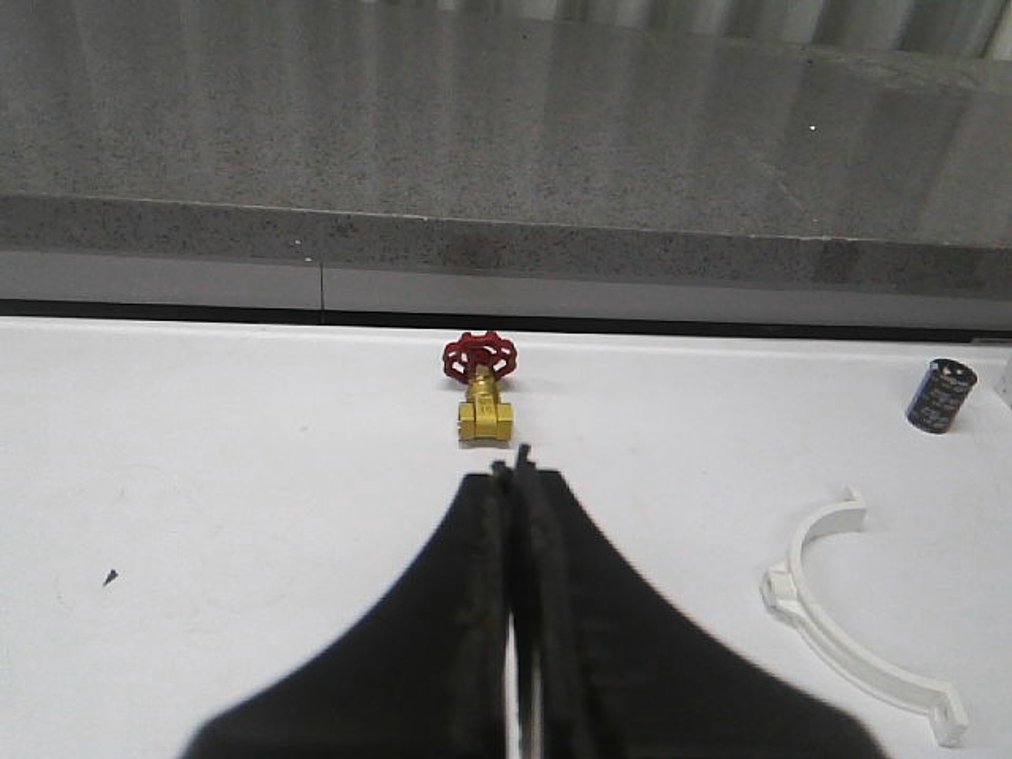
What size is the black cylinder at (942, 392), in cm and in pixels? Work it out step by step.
Physical size ≈ 5.3 cm
Edges: (923, 430), (958, 363)
Size in the image = √((958 − 923)² + (430 − 363)²) = 76 px
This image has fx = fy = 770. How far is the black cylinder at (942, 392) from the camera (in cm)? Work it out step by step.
Depth = focal length × physical size / size in the image = 770 × 5.3 / 76 = 53.7 cm
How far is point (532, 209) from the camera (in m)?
0.575
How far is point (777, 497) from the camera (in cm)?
49.1
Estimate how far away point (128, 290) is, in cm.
57.0
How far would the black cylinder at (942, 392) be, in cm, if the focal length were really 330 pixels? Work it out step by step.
Depth = focal length × physical size / size in the image = 330 × 5.3 / 76 = 23.0 cm
